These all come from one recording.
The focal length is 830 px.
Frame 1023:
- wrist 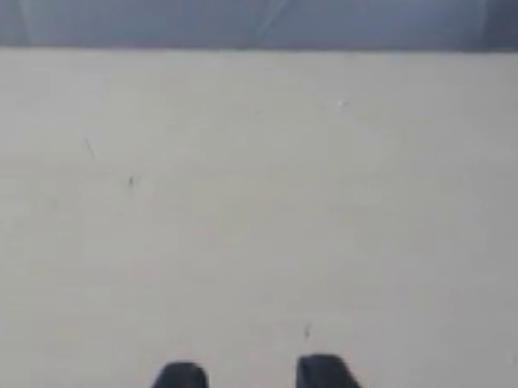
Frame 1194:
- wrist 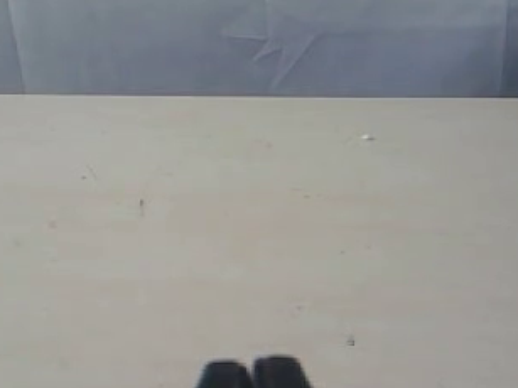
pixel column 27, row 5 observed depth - 832 millimetres
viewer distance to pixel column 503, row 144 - 659 millimetres
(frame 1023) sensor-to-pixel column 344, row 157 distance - 655 millimetres
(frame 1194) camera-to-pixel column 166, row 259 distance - 508 millimetres
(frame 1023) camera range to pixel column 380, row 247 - 577 millimetres
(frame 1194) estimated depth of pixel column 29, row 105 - 709 millimetres
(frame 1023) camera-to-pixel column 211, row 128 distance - 683 millimetres
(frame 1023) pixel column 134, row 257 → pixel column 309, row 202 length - 136 millimetres
